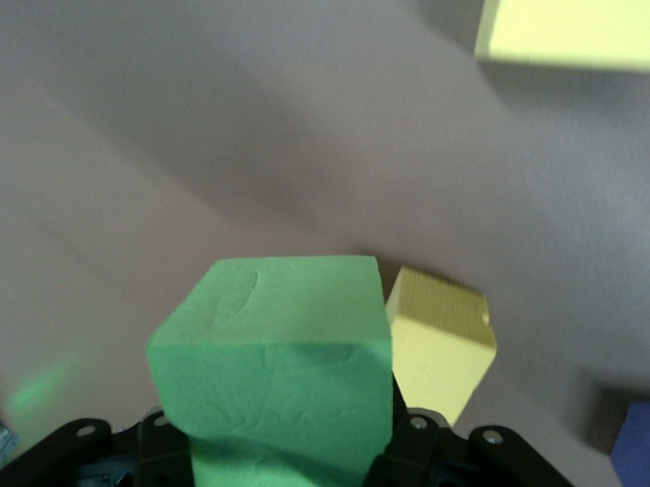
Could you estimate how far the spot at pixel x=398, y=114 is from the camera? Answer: 23 centimetres
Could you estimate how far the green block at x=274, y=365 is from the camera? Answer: 9 centimetres
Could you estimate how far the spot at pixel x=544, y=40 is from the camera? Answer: 15 centimetres
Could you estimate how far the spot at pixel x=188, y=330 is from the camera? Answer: 10 centimetres
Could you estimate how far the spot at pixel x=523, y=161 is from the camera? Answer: 23 centimetres
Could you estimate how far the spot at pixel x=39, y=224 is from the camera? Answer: 32 centimetres
